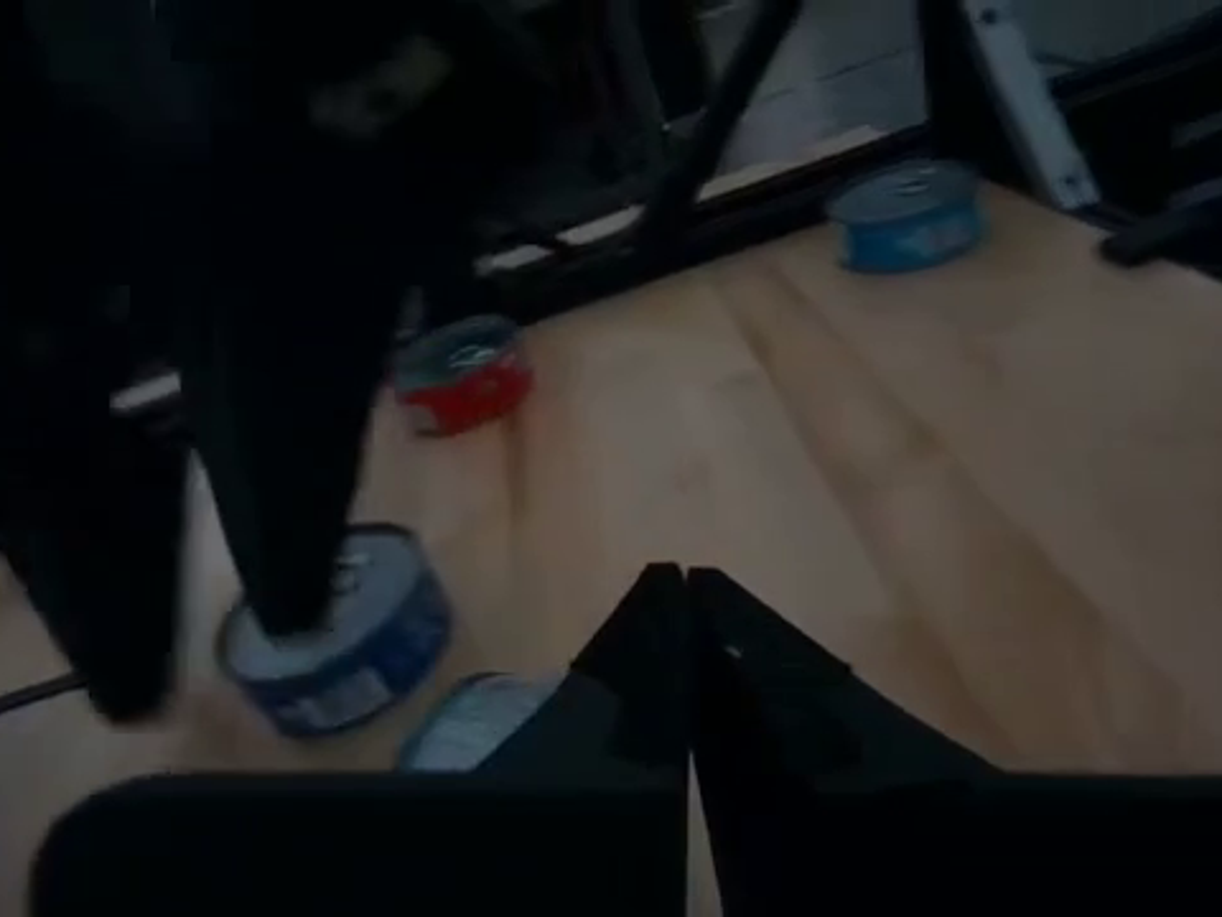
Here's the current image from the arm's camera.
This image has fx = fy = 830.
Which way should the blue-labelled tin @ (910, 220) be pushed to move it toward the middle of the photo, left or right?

Left.

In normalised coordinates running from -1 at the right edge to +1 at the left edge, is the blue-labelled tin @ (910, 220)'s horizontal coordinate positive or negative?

Negative.

